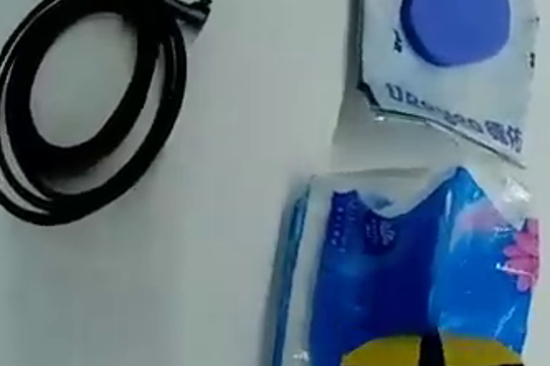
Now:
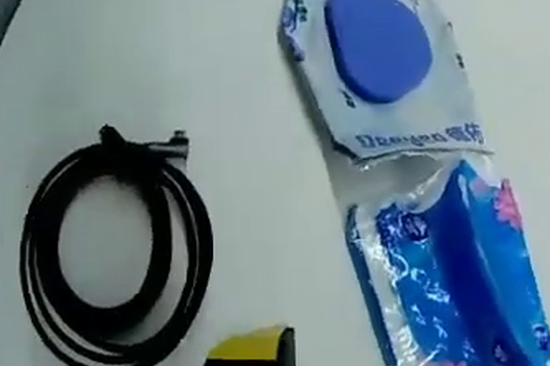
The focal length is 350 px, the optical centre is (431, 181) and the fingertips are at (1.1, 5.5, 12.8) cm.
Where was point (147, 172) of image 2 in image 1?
[151, 25]
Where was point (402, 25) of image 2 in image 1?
out of view
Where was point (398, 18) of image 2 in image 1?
out of view
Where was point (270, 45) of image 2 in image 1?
out of view
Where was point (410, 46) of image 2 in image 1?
[486, 22]
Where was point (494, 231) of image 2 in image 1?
[484, 273]
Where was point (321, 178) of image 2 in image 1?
[328, 111]
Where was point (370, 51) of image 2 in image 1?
[443, 7]
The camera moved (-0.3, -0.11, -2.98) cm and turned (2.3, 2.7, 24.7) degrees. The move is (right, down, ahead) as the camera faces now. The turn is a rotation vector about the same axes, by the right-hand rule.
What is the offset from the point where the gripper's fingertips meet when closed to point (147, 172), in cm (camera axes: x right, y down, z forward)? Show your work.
Same point in image 1: (151, 25)
Lens distortion: too large to triangulate
Estimated depth ≈ 13.0 cm
Right of the camera ≈ -13.9 cm
Down from the camera ≈ -0.4 cm
Offset = (right, down, depth) − fingertips = (-13.9, -0.4, 13.0) − (1.1, 5.5, 12.8) = (-15.0, -5.9, 0.2) cm
Is that point where the fingertips would close? no
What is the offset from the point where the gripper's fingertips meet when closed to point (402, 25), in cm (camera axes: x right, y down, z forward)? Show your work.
Same point in image 1: out of view, so can't triangulate
Estimated depth ≈ 24.7 cm
Right of the camera ≈ -2.2 cm
Down from the camera ≈ -11.9 cm
Offset = (right, down, depth) − fingertips = (-2.2, -11.9, 24.7) − (1.1, 5.5, 12.8) = (-3.3, -17.4, 11.9) cm
Is that point where the fingertips would close? no
